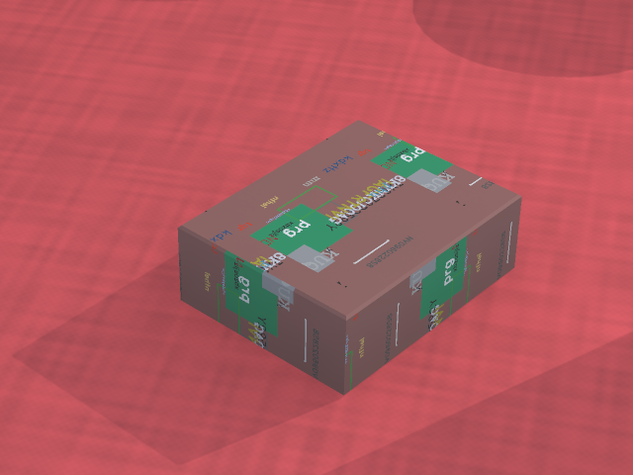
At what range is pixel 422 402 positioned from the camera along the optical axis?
457mm

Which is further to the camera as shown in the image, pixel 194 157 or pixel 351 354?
pixel 194 157

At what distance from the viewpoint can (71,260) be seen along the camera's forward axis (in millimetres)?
507

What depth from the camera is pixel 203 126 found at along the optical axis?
571mm

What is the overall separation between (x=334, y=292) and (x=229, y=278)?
35 mm

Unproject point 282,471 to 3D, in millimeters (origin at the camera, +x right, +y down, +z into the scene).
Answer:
(-9, 61, 434)

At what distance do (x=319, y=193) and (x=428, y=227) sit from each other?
3.5 centimetres

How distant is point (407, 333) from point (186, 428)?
0.070m

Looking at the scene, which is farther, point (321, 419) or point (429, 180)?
point (429, 180)

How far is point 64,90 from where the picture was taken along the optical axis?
1.934 feet

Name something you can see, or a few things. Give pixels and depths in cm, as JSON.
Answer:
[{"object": "box", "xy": [348, 252], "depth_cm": 46.6}]

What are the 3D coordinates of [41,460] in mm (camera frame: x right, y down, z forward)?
(-72, 58, 436)

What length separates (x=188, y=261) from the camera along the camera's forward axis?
1.573 feet

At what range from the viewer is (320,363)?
458mm

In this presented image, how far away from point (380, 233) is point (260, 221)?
0.113 ft

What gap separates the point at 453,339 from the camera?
47.9cm

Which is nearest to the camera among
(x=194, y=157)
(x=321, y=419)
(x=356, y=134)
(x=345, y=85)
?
(x=321, y=419)

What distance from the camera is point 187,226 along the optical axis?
47.5cm
